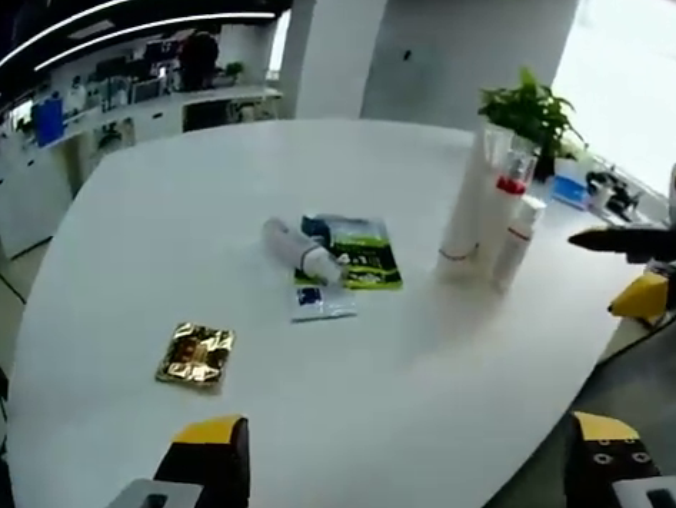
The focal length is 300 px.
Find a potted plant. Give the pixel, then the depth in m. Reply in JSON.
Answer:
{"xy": [533, 112], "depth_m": 0.814}

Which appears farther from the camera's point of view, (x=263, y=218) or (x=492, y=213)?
(x=263, y=218)

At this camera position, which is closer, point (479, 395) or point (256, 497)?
point (256, 497)

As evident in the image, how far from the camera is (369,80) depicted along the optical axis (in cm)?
308.5

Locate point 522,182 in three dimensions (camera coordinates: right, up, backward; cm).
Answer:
(20.4, 8.8, -29.3)

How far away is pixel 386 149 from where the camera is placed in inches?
32.33

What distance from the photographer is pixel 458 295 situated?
323 millimetres

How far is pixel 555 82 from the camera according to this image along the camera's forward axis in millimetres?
1679

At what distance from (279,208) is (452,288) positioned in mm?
279

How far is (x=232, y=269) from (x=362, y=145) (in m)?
0.625

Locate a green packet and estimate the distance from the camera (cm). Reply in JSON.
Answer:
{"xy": [363, 252], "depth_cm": 37.5}

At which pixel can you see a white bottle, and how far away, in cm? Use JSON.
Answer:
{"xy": [299, 249], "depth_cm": 32.4}

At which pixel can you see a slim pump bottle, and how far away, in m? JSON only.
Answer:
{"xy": [518, 235], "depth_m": 0.292}

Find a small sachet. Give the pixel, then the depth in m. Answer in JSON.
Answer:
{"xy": [322, 304], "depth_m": 0.297}

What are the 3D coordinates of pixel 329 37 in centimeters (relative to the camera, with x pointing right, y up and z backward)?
(-18.5, 191.4, -219.6)

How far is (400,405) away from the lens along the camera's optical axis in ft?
0.688

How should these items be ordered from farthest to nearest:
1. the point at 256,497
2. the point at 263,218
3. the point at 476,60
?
the point at 476,60 → the point at 263,218 → the point at 256,497

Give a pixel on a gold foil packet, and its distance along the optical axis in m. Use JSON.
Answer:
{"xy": [196, 354], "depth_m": 0.234}

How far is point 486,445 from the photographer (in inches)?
6.95

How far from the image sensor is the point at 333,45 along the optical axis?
2.258 metres

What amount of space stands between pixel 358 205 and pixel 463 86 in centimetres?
265.2

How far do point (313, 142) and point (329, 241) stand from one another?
0.522 meters

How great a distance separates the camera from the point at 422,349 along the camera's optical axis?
0.257 metres
